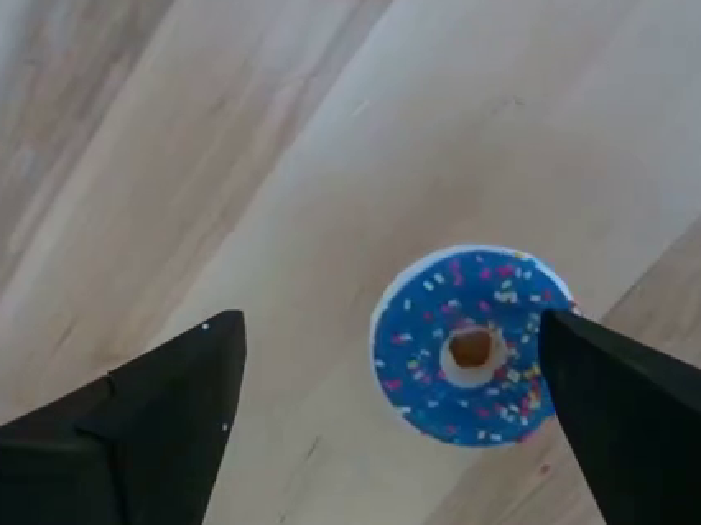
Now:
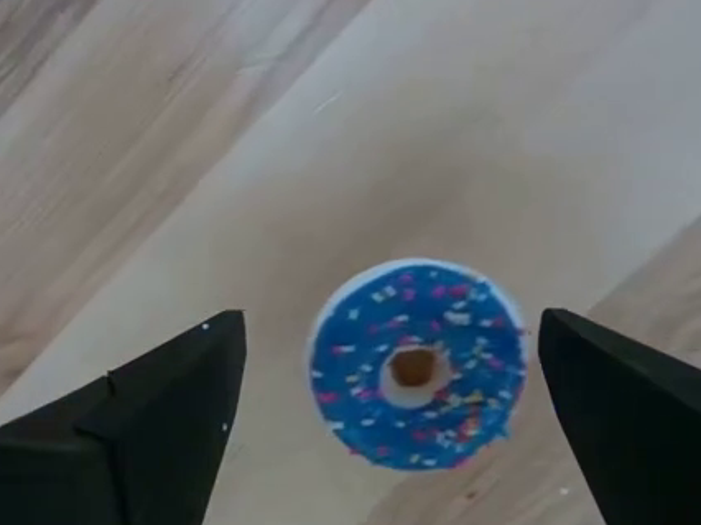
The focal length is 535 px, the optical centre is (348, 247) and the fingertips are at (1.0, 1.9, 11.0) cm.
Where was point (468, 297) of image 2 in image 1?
[514, 276]
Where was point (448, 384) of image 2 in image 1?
[506, 361]
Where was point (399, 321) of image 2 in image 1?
[450, 306]
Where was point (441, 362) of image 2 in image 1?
[497, 341]
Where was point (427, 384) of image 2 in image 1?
[485, 363]
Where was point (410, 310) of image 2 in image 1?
[460, 294]
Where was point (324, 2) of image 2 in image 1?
[344, 20]
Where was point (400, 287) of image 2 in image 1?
[448, 274]
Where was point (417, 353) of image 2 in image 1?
[475, 334]
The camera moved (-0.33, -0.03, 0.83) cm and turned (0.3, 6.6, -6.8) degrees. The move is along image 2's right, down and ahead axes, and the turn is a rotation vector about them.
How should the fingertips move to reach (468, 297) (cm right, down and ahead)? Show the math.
Same point in image 1: (514, 276)
Lens distortion: small
Without the rotation = (514, 276) rotated by (-0.3, -6.6, 6.8) degrees = (444, 293)
Shift in x = 444 − 468 = -24 px
Pixels from centre = 444 − 348 = 96 px
Depth = (focal length × move right − pixels from centre × move ahead) ÷ shift = (535 × (-0.33) − 96 × 0.83) ÷ (-24) = (-176.55 − 79.68) ÷ (-24) = -256.23 ÷ (-24) = 10.7 cm
Right of the camera = (x − centre x) × depth ÷ focal length = (468 − 348) × 10.7 ÷ 535 = 2.4 cm
Down from the camera = (y − centre y) × depth ÷ focal length = (297 − 247) × 10.7 ÷ 535 = 1.0 cm
From the fingertips = (right, down, depth) − fingertips = (2.4, 1.0, 10.7) − (1.0, 1.9, 11.0) = (1.4, -0.9, -0.3) cm
Between the fingers? yes
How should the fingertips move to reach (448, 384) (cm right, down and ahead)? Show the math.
Same point in image 1: (506, 361)
Lens distortion: small
Without the rotation = (506, 361) rotated by (-0.3, -6.6, 6.8) degrees = (427, 375)
Shift in x = 427 − 448 = -21 px
Pixels from centre = 427 − 348 = 79 px
Depth = (focal length × move right − pixels from centre × move ahead) ÷ shift = (535 × (-0.33) − 79 × 0.83) ÷ (-21) = (-176.55 − 65.57) ÷ (-21) = -242.12 ÷ (-21) = 11.5 cm
Right of the camera = (x − centre x) × depth ÷ focal length = (448 − 348) × 11.5 ÷ 535 = 2.1 cm
Down from the camera = (y − centre y) × depth ÷ focal length = (384 − 247) × 11.5 ÷ 535 = 2.9 cm
From the fingertips = (right, down, depth) − fingertips = (2.1, 2.9, 11.5) − (1.0, 1.9, 11.0) = (1.1, 1.0, 0.5) cm
Between the fingers? maybe
